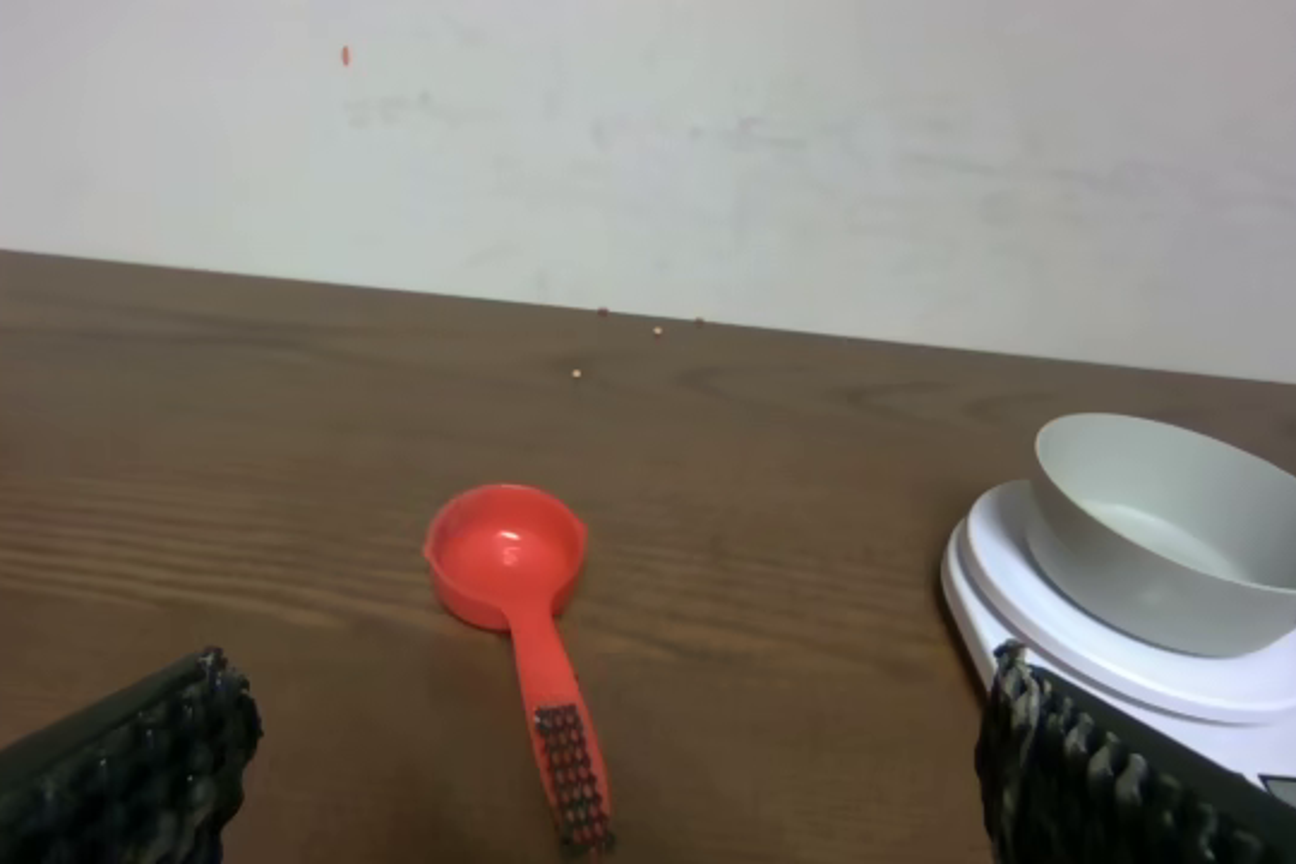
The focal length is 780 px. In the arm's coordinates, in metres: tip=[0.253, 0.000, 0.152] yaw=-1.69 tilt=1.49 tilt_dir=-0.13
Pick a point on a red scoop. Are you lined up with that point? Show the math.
Red scoop: at (507, 536)
Spot straight below the gripper: below the image
Gap right in the image ≈ -0.037 m
Gap up in the image ≈ 0.209 m
Image right, in the arm's axes = (cos(yaw), sin(yaw)) = (cos(-1.69), sin(-1.69)) = (-0.119, -0.993)
Image up, in the arm's axes = (-sin(yaw), cos(yaw)) = (0.993, -0.119)
Move = gap right × image right + gap up × image up = -0.037 × (-0.119, -0.993) + 0.209 × (0.993, -0.119) = (0.212, 0.012) m
New position = tip + move = (0.253, 0.000) + (0.212, 0.012) = (0.465, 0.012) m
Distance to move = √(0.212² + 0.012²) = 0.212 m
Lined up (within 0.02 m)? 0.212 ≥ 0.02, so no
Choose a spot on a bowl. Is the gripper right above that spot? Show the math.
Bowl: at (1254, 562)
Spot straight below the gripper: below the image
Gap right in the image ≈ 0.283 m
Gap up in the image ≈ 0.192 m
Image right, in the arm's axes = (cos(yaw), sin(yaw)) = (cos(-1.69), sin(-1.69)) = (-0.119, -0.993)
Image up, in the arm's axes = (-sin(yaw), cos(yaw)) = (0.993, -0.119)
Move = gap right × image right + gap up × image up = 0.283 × (-0.119, -0.993) + 0.192 × (0.993, -0.119) = (0.157, -0.304) m
New position = tip + move = (0.253, 0.000) + (0.157, -0.304) = (0.410, -0.304) m
Distance to move = √(0.157² + (-0.304)²) = 0.342 m
Lined up (within 0.02 m)? 0.342 ≥ 0.02, so no
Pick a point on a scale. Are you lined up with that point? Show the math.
Scale: at (1266, 709)
Spot straight below the gripper: below the image
Gap right in the image ≈ 0.252 m
Gap up in the image ≈ 0.129 m
Image right, in the arm's axes = (cos(yaw), sin(yaw)) = (cos(-1.69), sin(-1.69)) = (-0.119, -0.993)
Image up, in the arm's axes = (-sin(yaw), cos(yaw)) = (0.993, -0.119)
Move = gap right × image right + gap up × image up = 0.252 × (-0.119, -0.993) + 0.129 × (0.993, -0.119) = (0.098, -0.266) m
New position = tip + move = (0.253, 0.000) + (0.098, -0.266) = (0.351, -0.266) m
Distance to move = √(0.098² + (-0.266)²) = 0.283 m
Lined up (within 0.02 m)? 0.283 ≥ 0.02, so no
